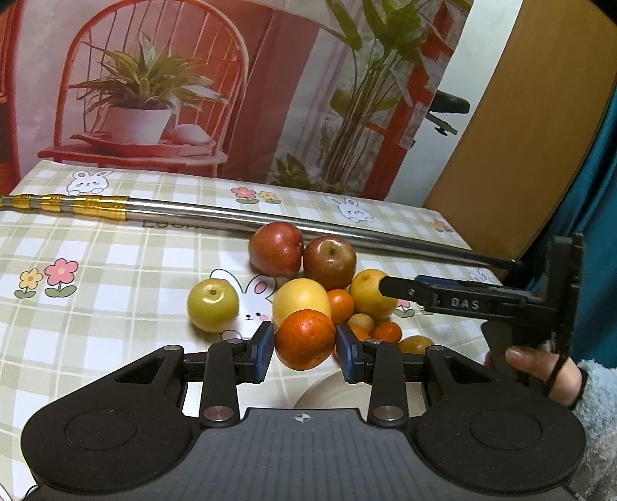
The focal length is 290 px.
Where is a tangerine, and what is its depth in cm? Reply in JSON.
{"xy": [305, 340], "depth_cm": 13.5}
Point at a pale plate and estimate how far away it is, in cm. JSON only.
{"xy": [331, 392], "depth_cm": 21.7}
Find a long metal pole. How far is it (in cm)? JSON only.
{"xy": [114, 207], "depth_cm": 28.2}
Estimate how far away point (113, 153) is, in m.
0.50
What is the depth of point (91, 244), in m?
0.25
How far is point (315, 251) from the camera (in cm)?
30.0
